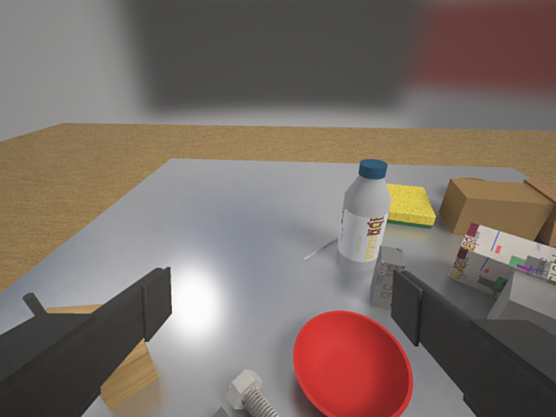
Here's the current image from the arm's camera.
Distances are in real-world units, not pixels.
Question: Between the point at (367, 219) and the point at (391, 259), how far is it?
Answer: 0.06 m

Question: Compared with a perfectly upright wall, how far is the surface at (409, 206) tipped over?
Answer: 90°

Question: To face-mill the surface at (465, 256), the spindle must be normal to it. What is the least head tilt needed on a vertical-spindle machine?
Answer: 62°

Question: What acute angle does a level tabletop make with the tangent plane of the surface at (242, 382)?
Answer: 0°

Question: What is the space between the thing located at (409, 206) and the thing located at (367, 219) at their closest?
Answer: 0.08 m

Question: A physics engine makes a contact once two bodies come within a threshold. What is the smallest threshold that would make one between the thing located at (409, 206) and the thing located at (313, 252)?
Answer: 0.10 m

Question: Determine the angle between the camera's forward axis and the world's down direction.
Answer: 59°

